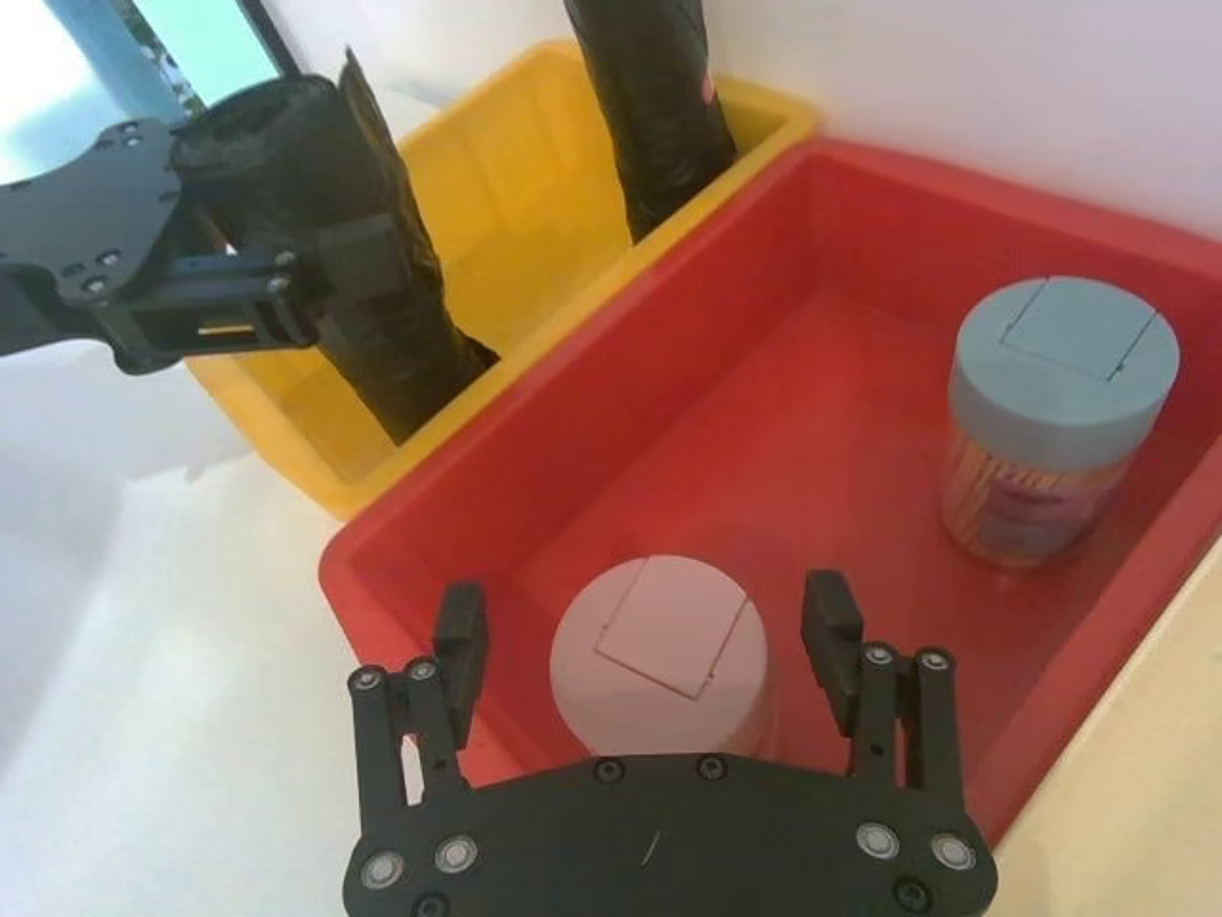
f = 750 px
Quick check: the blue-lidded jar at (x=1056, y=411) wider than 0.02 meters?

Yes

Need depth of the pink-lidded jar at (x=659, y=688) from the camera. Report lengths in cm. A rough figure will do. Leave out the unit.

17

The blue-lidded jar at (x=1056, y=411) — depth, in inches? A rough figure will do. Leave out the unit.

7

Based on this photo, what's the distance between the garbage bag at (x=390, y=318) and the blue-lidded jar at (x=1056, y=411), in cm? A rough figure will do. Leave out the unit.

19

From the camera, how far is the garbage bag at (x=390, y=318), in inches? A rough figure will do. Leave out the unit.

9

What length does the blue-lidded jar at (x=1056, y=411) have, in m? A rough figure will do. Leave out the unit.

0.09

